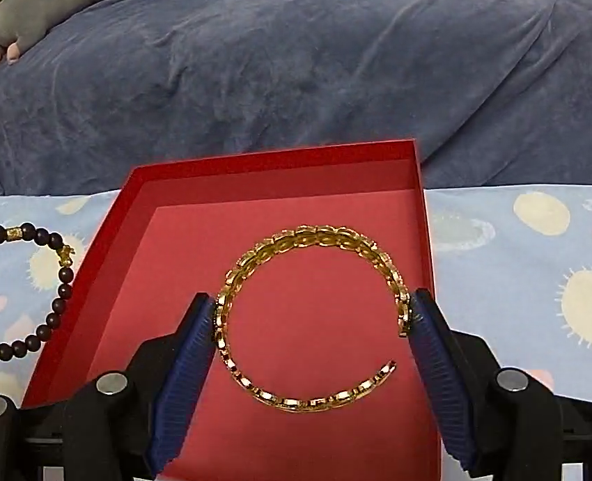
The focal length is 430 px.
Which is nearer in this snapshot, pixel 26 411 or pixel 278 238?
pixel 26 411

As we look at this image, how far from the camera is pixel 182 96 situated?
779 millimetres

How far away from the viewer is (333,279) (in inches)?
11.63

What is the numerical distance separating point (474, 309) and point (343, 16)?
0.57m

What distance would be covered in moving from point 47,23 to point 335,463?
1194 mm

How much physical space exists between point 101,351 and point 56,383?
0.161 ft

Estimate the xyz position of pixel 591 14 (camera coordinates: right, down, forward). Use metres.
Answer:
(0.506, -0.367, 0.525)

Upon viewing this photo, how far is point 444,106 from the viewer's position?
0.67m

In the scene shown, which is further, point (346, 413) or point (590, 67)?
point (590, 67)

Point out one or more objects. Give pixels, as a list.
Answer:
- bangle [315, 319]
- box [421, 263]

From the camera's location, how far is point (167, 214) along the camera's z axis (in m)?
0.38

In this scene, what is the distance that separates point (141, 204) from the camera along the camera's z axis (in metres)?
0.36

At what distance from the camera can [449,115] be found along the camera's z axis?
0.67 metres

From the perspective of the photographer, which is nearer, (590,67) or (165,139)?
(590,67)

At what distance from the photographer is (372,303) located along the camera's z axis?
277mm

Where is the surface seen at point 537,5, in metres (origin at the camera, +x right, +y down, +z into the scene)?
(0.411, -0.386, 0.562)

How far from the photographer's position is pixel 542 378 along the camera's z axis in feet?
0.70
